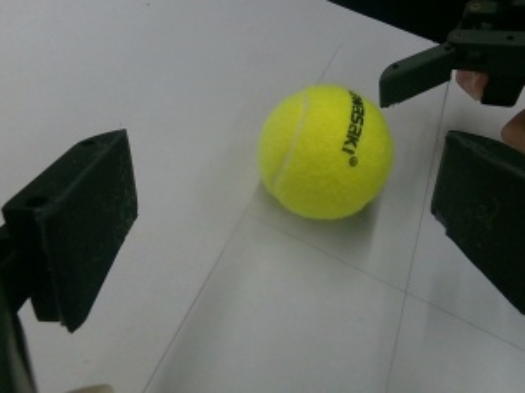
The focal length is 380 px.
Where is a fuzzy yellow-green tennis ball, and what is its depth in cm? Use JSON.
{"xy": [325, 145], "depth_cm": 16.1}
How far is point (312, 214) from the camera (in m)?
0.180
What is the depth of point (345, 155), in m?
0.161
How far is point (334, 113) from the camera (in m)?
0.164
